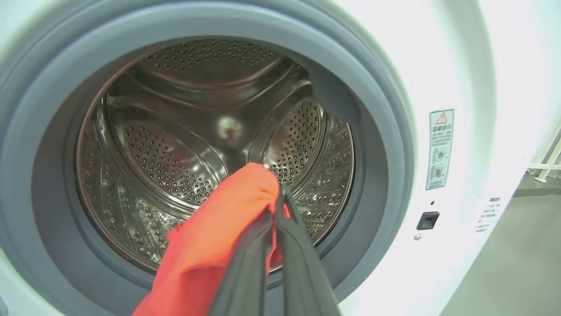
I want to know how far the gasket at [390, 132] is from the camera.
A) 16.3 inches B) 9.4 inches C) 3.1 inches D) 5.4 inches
D
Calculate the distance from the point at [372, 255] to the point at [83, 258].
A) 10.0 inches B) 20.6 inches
A
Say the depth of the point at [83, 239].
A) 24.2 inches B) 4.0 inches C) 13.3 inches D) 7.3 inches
D
